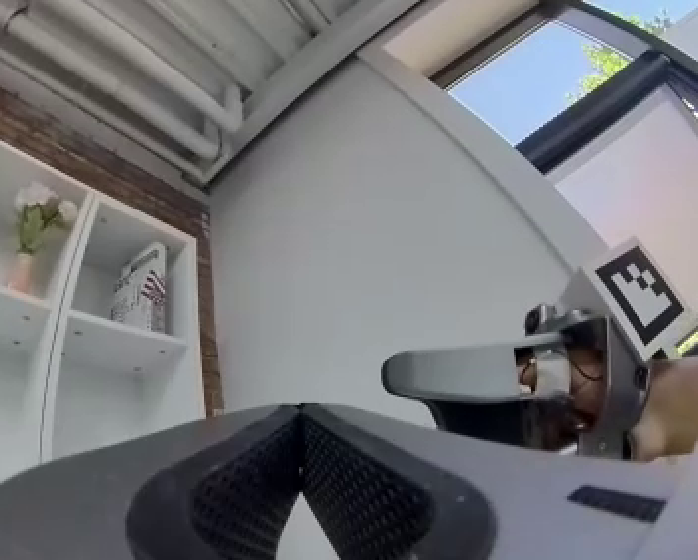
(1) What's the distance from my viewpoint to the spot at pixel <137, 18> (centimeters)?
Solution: 86.3cm
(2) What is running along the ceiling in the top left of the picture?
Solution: Those are white-painted pipes.
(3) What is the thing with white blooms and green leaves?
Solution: It is a bunch of flowers in a pinkish vase.
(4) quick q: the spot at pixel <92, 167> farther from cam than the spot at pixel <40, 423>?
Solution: yes
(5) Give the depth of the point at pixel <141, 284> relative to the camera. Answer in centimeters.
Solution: 61.4cm
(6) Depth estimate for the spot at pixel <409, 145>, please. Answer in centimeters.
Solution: 92.0cm
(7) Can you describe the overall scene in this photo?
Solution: The view looks upward in a room with a plain pale wall, white pipes along the ceiling and a window showing blue sky and leaves. White shelving stands by a brick wall on the left. Closed gripper fingers fill the bottom edge, and another gripper-like device with a black and white square marker is on the right.
